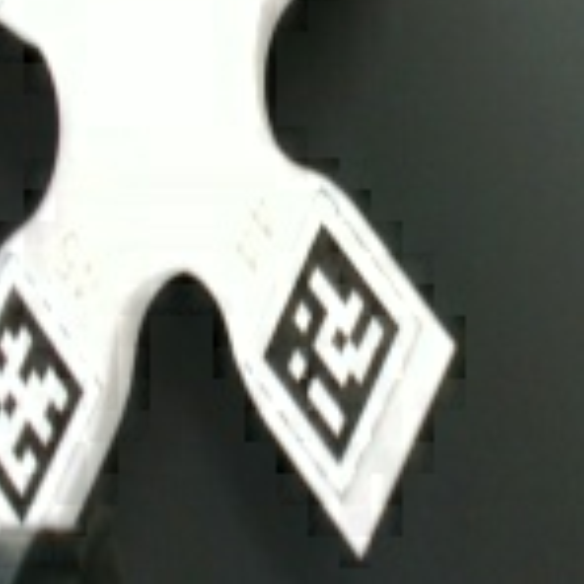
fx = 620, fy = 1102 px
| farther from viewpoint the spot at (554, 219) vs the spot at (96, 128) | spot at (554, 219) |
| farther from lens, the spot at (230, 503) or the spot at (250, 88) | spot at (230, 503) |
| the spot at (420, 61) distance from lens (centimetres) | 16.3 |
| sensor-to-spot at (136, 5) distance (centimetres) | 13.4 |
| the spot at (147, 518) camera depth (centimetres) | 17.2 |
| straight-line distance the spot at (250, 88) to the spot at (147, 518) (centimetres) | 7.7 |
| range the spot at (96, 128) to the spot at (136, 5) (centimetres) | 1.7 |
